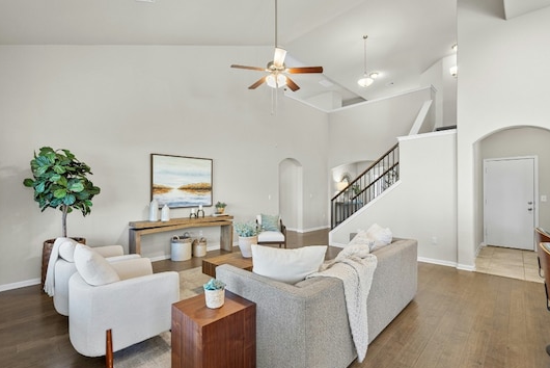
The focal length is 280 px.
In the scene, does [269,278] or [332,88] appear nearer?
[269,278]

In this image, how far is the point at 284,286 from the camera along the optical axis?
6.05 ft

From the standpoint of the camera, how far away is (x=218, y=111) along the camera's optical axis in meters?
6.13

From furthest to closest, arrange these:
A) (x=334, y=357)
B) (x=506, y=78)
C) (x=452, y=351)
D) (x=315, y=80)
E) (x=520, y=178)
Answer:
1. (x=315, y=80)
2. (x=520, y=178)
3. (x=506, y=78)
4. (x=452, y=351)
5. (x=334, y=357)

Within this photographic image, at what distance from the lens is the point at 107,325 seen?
208cm

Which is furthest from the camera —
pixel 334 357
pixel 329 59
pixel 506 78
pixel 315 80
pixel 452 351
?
pixel 315 80

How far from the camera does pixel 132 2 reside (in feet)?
12.0

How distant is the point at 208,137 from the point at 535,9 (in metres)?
5.76

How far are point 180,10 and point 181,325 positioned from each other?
13.7ft

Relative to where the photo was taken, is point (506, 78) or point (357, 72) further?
point (357, 72)

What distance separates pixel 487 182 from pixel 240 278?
6.59 m

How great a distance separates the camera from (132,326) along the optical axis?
2.20 metres

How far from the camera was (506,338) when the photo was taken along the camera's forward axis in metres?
2.51

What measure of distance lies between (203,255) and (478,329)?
4428 mm

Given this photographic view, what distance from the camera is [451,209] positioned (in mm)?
4862

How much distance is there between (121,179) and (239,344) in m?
3.98

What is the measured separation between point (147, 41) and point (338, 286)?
5.05m

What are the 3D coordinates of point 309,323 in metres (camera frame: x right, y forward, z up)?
(0.21, 1.66, -0.83)

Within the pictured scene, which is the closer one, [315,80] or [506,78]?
[506,78]

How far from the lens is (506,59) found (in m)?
4.35

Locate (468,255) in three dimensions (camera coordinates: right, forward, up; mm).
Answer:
(3200, 4598, -1181)

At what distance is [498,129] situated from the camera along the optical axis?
4.40m

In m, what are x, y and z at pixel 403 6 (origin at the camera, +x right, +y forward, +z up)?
(2.49, 5.49, 3.43)
